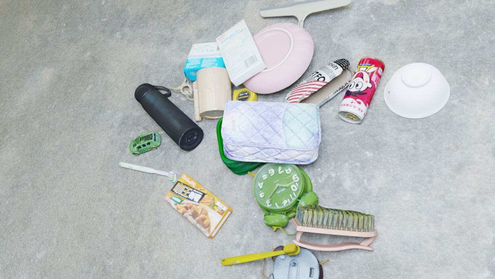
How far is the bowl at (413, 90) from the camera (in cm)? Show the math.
Edge pixels: (383, 91), (450, 91)
True size across the line of sight ≈ 12.7 cm
Size in pixels = 450 - 383 = 67 px
Focal length ≈ 350 px
Depth = focal length · true size / size in pixels = 350 · 12.7 / 67 = 66.3 cm
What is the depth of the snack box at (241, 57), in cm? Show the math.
Edge pixels: (228, 29), (251, 77)
True size across the line of sight ≈ 12.4 cm
Size in pixels = √((251 - 228)² + (77 - 29)²) = 53 px
Depth = focal length · true size / size in pixels = 350 · 12.4 / 53 = 81.9 cm
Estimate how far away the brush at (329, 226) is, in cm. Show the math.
Edge pixels: (291, 222), (376, 236)
True size across the line of sight ≈ 14.9 cm
Size in pixels = √((376 - 291)² + (236 - 222)²) = 86 px
Depth = focal length · true size / size in pixels = 350 · 14.9 / 86 = 60.6 cm
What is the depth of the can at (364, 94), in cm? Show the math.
Edge pixels: (374, 57), (347, 122)
True size across the line of sight ≈ 14.2 cm
Size in pixels = √((374 - 347)² + (122 - 57)²) = 70 px
Depth = focal length · true size / size in pixels = 350 · 14.2 / 70 = 71.0 cm
